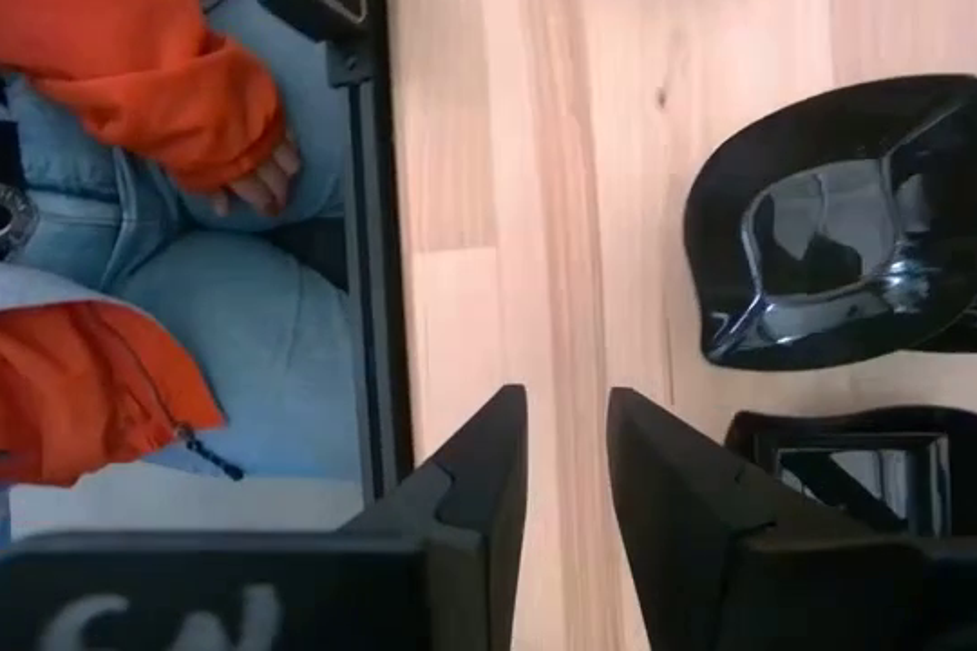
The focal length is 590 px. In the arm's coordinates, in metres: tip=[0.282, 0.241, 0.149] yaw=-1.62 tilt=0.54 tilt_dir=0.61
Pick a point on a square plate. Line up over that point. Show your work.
Square plate: pixel (871, 474)
Spot straight below the gripper: (661, 388)
Offset right in the image ≈ 0.078 m
Offset up in the image ≈ -0.030 m
Image right, in the arm's axes = (cos(yaw), sin(yaw)) = (cos(-1.62), sin(-1.62)) = (-0.049, -0.999)
Image up, in the arm's axes = (-sin(yaw), cos(yaw)) = (0.999, -0.049)
Move = offset right * image right + offset up * image up = 0.078 * (-0.049, -0.999) + (-0.030) * (0.999, -0.049) = (-0.034, -0.076) m
Target = tip + move = (0.282, 0.241) + (-0.034, -0.076) = (0.248, 0.165) m
Distance to move = sqrt((-0.034)^2 + (-0.076)^2) = 0.083 m
Lined up before the move (within 0.02 m)? 0.083 >= 0.02, so no
